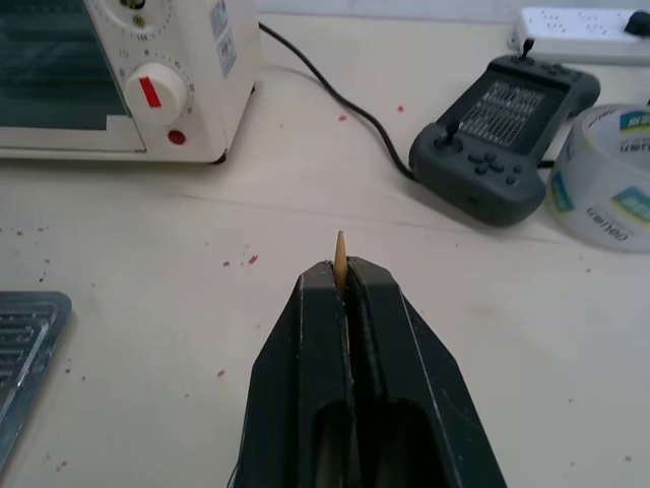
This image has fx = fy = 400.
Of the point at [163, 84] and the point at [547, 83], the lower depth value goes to the point at [163, 84].
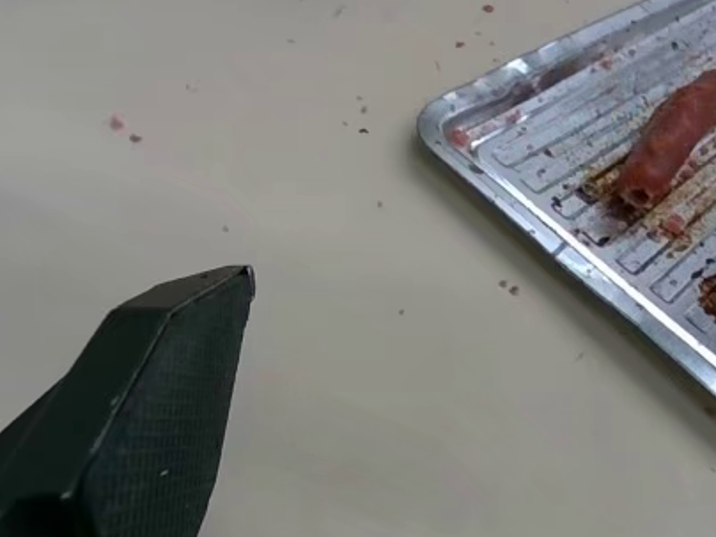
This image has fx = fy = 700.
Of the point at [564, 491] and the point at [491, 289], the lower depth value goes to the point at [564, 491].
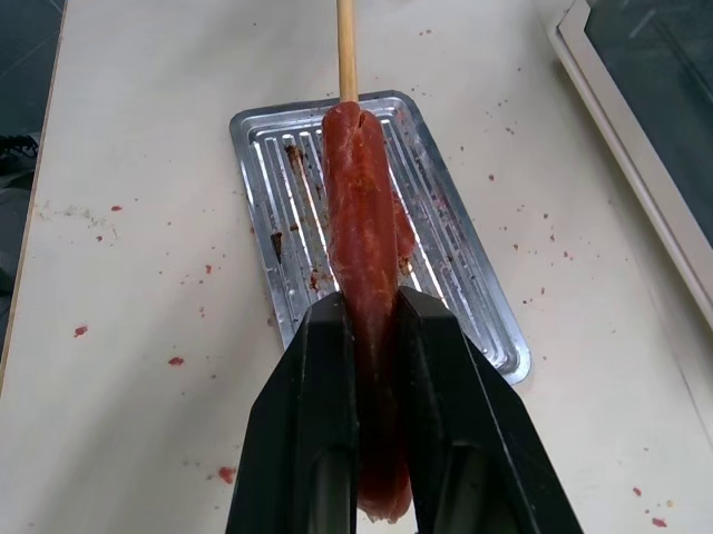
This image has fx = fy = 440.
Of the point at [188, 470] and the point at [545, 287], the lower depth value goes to the point at [188, 470].
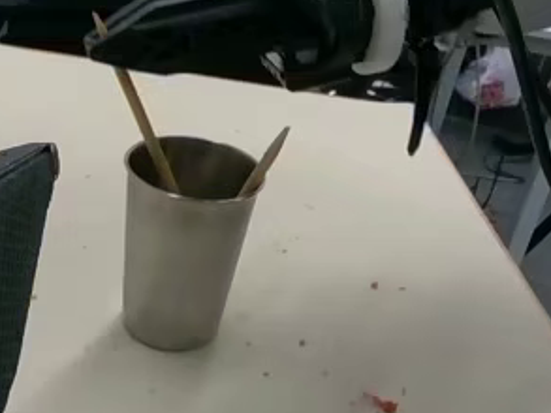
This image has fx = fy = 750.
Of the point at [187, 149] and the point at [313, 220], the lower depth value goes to the point at [187, 149].
